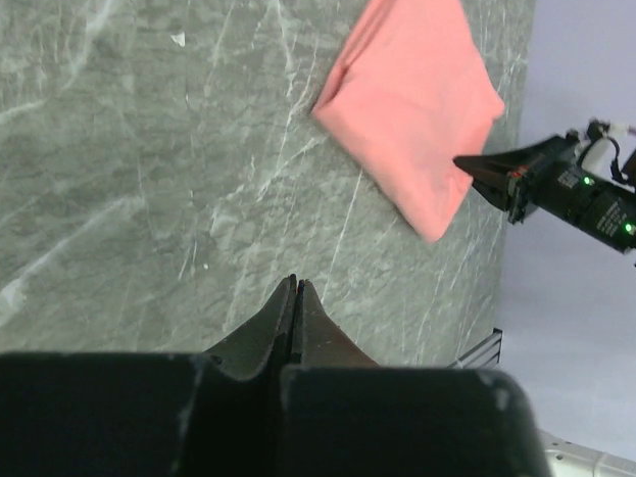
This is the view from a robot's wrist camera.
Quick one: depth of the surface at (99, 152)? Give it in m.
It's roughly 0.240m from the lens.

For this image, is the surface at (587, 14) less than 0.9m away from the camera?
Yep

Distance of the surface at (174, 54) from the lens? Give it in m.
Close to 0.260m.

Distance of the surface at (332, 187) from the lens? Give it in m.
It's 0.385m away.

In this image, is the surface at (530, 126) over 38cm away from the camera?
Yep

